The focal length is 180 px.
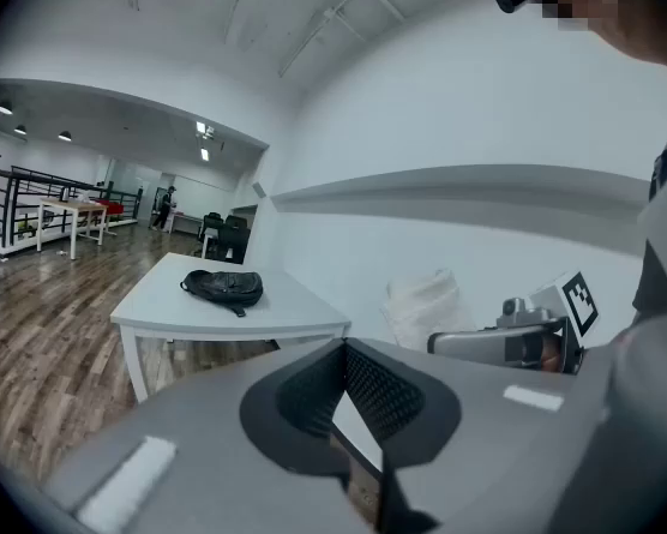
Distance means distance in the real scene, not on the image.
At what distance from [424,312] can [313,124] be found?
1990 millimetres

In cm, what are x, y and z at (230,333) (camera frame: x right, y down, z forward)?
(-38.2, 24.9, 61.8)

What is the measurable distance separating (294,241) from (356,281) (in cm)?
90.0

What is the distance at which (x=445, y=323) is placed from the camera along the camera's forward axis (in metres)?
0.138

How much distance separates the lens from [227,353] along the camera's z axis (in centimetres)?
141.6

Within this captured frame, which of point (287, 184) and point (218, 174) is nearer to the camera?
point (287, 184)

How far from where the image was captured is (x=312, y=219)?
58.38 inches

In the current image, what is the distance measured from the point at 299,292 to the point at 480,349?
1.186 meters

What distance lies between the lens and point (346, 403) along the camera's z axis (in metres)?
0.894

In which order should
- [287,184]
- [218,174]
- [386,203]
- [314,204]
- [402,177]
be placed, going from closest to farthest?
[402,177], [386,203], [314,204], [287,184], [218,174]

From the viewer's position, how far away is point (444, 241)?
65.4 centimetres

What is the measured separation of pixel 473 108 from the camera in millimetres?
417

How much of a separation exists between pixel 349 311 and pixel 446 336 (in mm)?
911

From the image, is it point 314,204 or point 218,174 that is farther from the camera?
point 218,174

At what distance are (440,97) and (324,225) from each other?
3.464 ft

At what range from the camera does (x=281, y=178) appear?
6.068ft

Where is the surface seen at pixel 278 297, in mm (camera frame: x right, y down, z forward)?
(-319, 177, 1042)

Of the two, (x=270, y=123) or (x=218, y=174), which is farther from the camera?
(x=218, y=174)

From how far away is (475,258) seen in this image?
1.821 ft

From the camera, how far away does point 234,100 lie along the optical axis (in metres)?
1.529

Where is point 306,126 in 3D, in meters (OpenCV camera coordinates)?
(-0.310, -1.501, 1.621)

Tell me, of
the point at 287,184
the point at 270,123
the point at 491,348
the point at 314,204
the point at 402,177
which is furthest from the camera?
the point at 270,123

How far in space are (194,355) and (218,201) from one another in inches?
223.69
